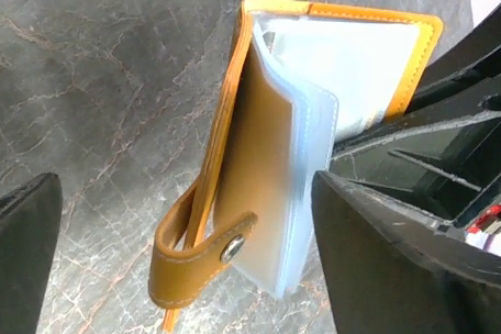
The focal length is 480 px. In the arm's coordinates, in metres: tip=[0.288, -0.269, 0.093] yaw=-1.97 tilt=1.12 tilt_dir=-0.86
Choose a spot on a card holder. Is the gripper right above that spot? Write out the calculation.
Card holder: at (327, 63)
Spot straight below the gripper: (59, 175)
Gap right in the picture: about 0.062 m
Gap up in the picture: about 0.044 m
Picture right, in the arm's axes = (cos(yaw), sin(yaw)) = (cos(-1.97), sin(-1.97)) = (-0.389, -0.921)
Picture up, in the arm's axes = (-sin(yaw), cos(yaw)) = (0.921, -0.389)
Move = gap right * picture right + gap up * picture up = 0.062 * (-0.389, -0.921) + 0.044 * (0.921, -0.389) = (0.016, -0.074) m
Goal = tip + move = (0.288, -0.269) + (0.016, -0.074) = (0.304, -0.343) m
Length of the move = sqrt(0.016^2 + (-0.074)^2) = 0.076 m
Lined up (within 0.02 m)? 0.076 >= 0.02, so no
